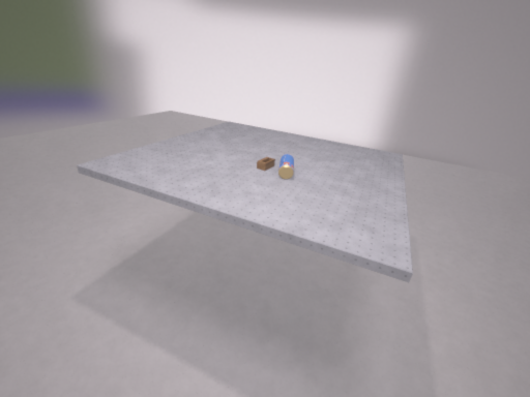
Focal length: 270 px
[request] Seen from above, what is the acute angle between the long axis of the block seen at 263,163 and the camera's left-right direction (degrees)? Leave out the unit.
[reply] 58
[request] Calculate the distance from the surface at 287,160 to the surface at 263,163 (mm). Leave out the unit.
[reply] 90
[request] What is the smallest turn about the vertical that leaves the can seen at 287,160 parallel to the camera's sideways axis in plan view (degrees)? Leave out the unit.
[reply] 84
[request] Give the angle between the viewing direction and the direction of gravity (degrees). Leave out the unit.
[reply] 63
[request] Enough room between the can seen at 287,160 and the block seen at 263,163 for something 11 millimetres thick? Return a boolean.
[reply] True
